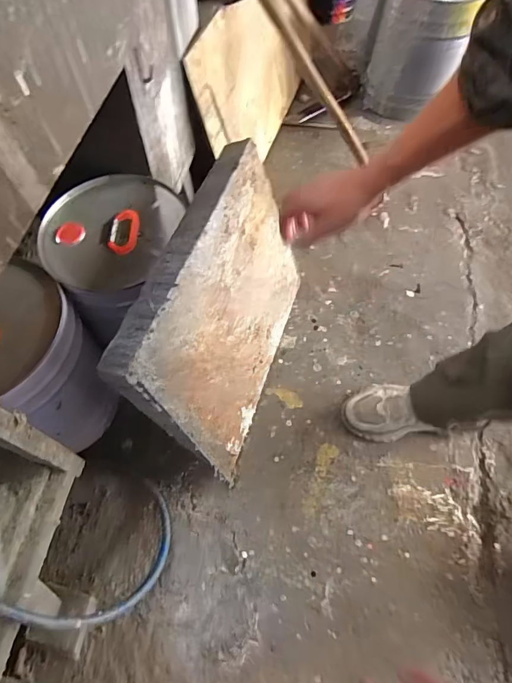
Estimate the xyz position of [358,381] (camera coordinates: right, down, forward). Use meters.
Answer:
(0.215, 0.080, 0.965)

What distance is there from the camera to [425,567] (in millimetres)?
823

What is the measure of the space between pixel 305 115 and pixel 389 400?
91.4cm

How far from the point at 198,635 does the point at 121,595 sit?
0.481ft

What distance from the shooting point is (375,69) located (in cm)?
121.6

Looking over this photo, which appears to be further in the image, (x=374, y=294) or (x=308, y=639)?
(x=374, y=294)

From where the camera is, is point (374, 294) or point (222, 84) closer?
point (222, 84)

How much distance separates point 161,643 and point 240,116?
114.6cm

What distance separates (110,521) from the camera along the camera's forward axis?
811 millimetres

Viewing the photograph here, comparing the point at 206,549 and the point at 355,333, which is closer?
the point at 206,549

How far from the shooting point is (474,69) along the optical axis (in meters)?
0.351

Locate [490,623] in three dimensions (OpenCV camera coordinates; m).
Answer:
(0.383, 0.464, 0.795)

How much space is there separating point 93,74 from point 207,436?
0.545m

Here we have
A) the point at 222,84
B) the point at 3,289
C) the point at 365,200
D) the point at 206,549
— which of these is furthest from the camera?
the point at 222,84

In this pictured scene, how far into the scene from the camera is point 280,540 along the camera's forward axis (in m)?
0.818

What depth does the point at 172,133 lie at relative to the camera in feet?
2.705

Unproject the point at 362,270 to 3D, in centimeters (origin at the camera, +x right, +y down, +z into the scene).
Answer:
(25.6, -18.4, 107.7)

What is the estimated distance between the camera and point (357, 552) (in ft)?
2.706

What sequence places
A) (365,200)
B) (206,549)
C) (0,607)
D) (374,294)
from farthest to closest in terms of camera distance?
(374,294), (206,549), (0,607), (365,200)

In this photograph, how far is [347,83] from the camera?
4.288 feet

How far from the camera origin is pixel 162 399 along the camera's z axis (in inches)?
23.51

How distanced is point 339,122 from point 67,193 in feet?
2.129

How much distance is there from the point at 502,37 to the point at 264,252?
21.16 inches
